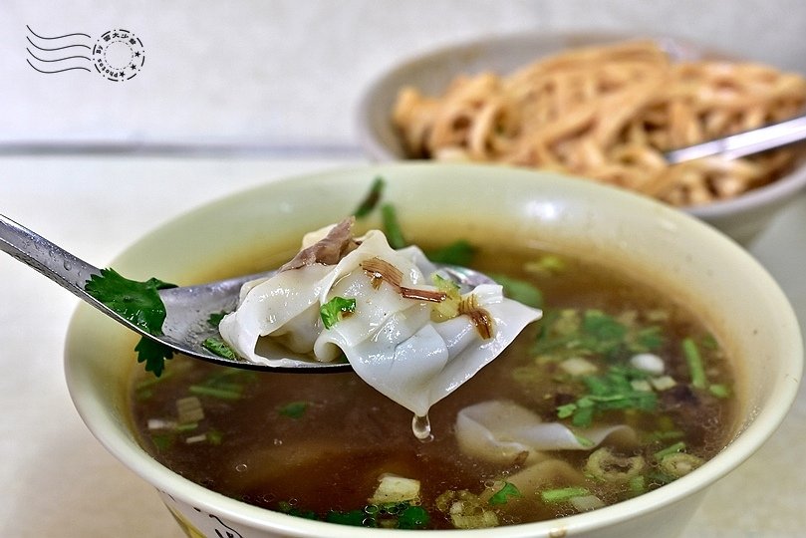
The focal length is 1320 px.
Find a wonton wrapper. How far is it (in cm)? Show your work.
Position in the image: (375, 324)
Edges: (228, 315), (509, 342)
Apparent size = sqrt((509 - 228)**2 + (342 - 315)**2) = 282 px
True size ~ 6.0 cm
Depth = focal length * true size / apparent size = 1320 * 6.0 / 282 = 28.1 cm
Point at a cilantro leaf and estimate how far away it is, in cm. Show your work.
Position in the image: (135, 311)
Edges: (108, 269), (166, 359)
Apparent size = sqrt((166 - 108)**2 + (359 - 269)**2) = 107 px
True size ~ 2.2 cm
Depth = focal length * true size / apparent size = 1320 * 2.2 / 107 = 27.1 cm
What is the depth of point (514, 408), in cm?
30.1
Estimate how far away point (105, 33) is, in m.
0.249
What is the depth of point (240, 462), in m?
0.284
